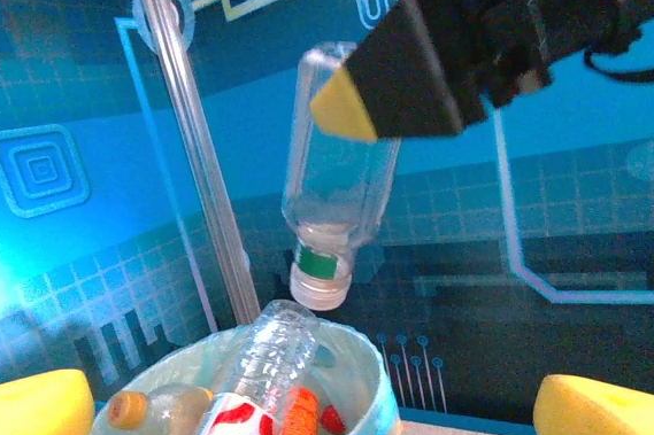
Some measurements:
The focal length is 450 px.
(1) After a top-bottom mirror of this image, would the orange cap near (127, 412) sit in the left or right half?
a. left
b. right
Solution: a
(2) Which half of the photo would a careless crop have to discard to lose the orange cap near (127, 412), right or left?
a. right
b. left
Solution: b
